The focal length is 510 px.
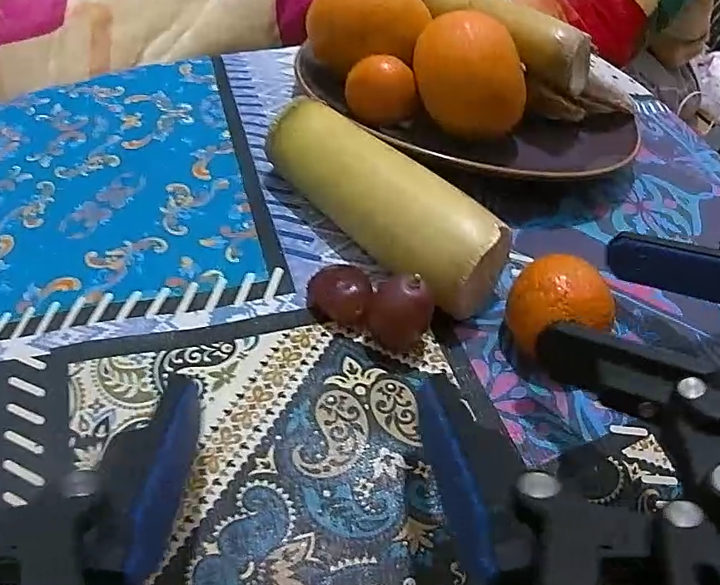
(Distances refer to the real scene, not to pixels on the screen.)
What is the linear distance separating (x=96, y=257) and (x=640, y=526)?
18.6cm

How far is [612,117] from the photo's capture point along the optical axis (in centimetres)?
26.2

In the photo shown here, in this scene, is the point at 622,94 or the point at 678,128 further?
the point at 678,128

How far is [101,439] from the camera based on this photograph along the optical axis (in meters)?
0.128

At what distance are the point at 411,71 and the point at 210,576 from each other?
0.683 ft

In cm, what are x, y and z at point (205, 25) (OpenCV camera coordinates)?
(-14.0, -24.6, 41.0)

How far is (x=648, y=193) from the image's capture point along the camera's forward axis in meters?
0.244

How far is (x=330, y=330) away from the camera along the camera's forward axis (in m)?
0.165

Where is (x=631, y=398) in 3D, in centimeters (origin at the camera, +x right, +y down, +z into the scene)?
(6.8, 2.7, 11.3)

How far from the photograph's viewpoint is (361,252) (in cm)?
19.0

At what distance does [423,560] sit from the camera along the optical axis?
11.7 centimetres

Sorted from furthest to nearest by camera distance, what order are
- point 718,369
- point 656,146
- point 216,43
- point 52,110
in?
point 216,43 > point 656,146 > point 52,110 > point 718,369

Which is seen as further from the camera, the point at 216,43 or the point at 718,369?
the point at 216,43

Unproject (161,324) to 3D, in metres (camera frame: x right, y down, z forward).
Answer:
(-0.065, 0.011, 0.158)

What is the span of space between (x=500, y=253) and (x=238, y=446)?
9.9 cm

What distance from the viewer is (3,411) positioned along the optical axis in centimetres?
12.7

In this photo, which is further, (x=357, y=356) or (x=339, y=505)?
(x=357, y=356)

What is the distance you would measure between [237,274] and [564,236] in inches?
5.36

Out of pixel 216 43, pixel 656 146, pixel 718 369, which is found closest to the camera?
pixel 718 369

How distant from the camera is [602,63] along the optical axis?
0.347 meters

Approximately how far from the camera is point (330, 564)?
11.5cm

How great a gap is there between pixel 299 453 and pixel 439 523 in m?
0.043

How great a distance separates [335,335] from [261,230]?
5.5 cm
